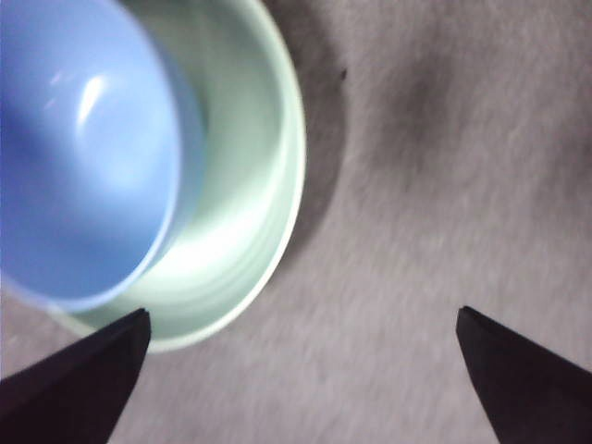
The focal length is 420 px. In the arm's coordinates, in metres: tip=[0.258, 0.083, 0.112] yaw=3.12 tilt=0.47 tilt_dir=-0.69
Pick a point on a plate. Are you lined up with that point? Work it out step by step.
Plate: at (251, 185)
Where the gripper would land: (368, 268)
Gap right in the picture ≈ -0.061 m
Gap up in the picture ≈ 0.040 m
Picture right, in the arm's axes = (cos(yaw), sin(yaw)) = (cos(3.12), sin(3.12)) = (-1.000, 0.022)
Picture up, in the arm's axes = (-sin(yaw), cos(yaw)) = (-0.022, -1.000)
Move = gap right * picture right + gap up * picture up = -0.061 * (-1.000, 0.022) + 0.040 * (-0.022, -1.000) = (0.060, -0.041) m
Target = tip + move = (0.258, 0.083) + (0.060, -0.041) = (0.318, 0.042) m
Distance to move = sqrt(0.060^2 + (-0.041)^2) = 0.073 m
Lined up (within 0.02 m)? 0.073 >= 0.02, so no
